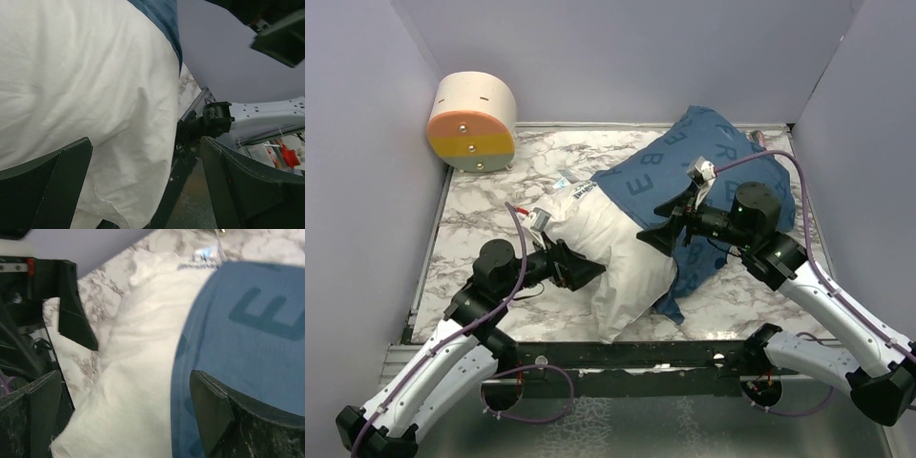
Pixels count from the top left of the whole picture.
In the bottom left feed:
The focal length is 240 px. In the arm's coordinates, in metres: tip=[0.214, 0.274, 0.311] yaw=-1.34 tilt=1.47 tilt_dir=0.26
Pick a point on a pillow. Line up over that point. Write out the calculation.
Pillow: at (135, 385)
Spot straight below the gripper: (153, 408)
Offset right in the picture ≈ -0.015 m
Offset up in the picture ≈ 0.023 m
Picture right, in the arm's axes = (cos(yaw), sin(yaw)) = (cos(-1.34), sin(-1.34)) = (0.229, -0.973)
Picture up, in the arm's axes = (-sin(yaw), cos(yaw)) = (0.973, 0.229)
Move = offset right × picture right + offset up × picture up = -0.015 × (0.229, -0.973) + 0.023 × (0.973, 0.229) = (0.019, 0.020) m
Goal = tip + move = (0.214, 0.274) + (0.019, 0.020) = (0.233, 0.294) m
Distance to move = √(0.019² + 0.020²) = 0.028 m
Lined up before moving (within 0.02 m)? 0.028 ≥ 0.02, so no
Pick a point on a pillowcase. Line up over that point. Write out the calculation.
Pillowcase: at (260, 337)
Spot straight below the gripper: (153, 408)
Offset right in the picture ≈ 0.095 m
Offset up in the picture ≈ 0.037 m
Picture right, in the arm's axes = (cos(yaw), sin(yaw)) = (cos(-1.34), sin(-1.34)) = (0.229, -0.973)
Picture up, in the arm's axes = (-sin(yaw), cos(yaw)) = (0.973, 0.229)
Move = offset right × picture right + offset up × picture up = 0.095 × (0.229, -0.973) + 0.037 × (0.973, 0.229) = (0.058, -0.084) m
Goal = tip + move = (0.214, 0.274) + (0.058, -0.084) = (0.272, 0.190) m
Distance to move = √(0.058² + (-0.084)²) = 0.102 m
Lined up before moving (within 0.02 m)? 0.102 ≥ 0.02, so no
